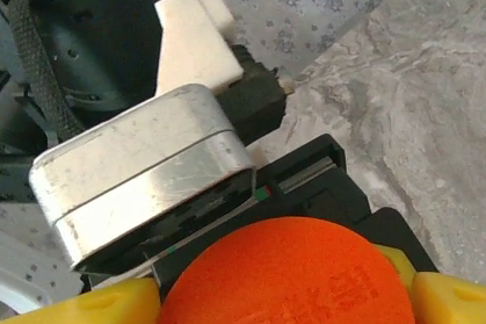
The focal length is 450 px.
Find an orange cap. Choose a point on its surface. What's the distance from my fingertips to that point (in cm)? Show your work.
Where the fingertips would meet: at (286, 297), depth ≈ 9.3 cm
Orange cap: at (291, 311), depth ≈ 8.3 cm
Forward = object depth - fingertip depth = 8.3 - 9.3 = -1.0 cm
Right of the fingertips ≈ 0.1 cm
Down from the fingertips ≈ -0.1 cm
Total distance = √(forward² + right² + down²) = √((-1.0)² + 0.1² + (-0.1)²) = 1.0 cm
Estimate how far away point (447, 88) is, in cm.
56.8
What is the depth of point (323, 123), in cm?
66.7
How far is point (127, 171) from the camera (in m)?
0.089
